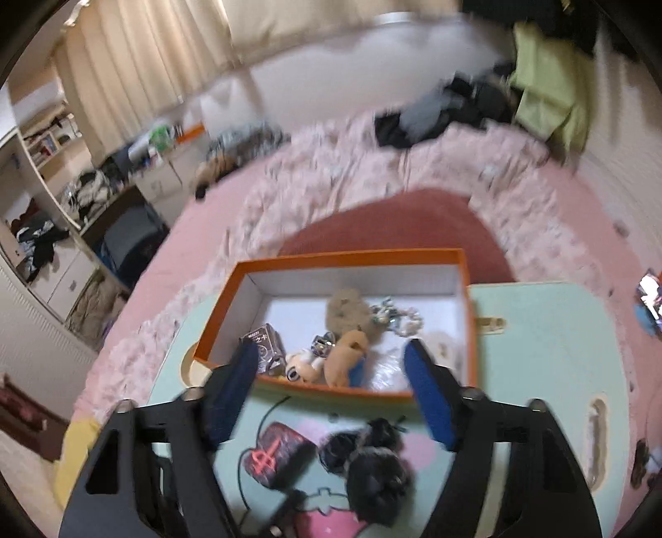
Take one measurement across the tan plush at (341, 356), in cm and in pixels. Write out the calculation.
Real size ≈ 2.3 cm
Opposite edges: (331, 350), (356, 364)
Size in pixels = √((356 − 331)² + (364 − 350)²) = 29 px
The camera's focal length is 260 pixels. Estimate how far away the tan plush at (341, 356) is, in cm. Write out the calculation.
Depth = focal length × real size ÷ size in pixels = 260 × 2.3 ÷ 29 = 20.6 cm
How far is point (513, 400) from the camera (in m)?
0.16
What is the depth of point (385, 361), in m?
0.22
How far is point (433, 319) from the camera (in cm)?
23.5
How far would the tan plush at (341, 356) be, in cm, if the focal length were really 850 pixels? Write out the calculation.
Depth = focal length × real size ÷ size in pixels = 850 × 2.3 ÷ 29 = 67.4 cm
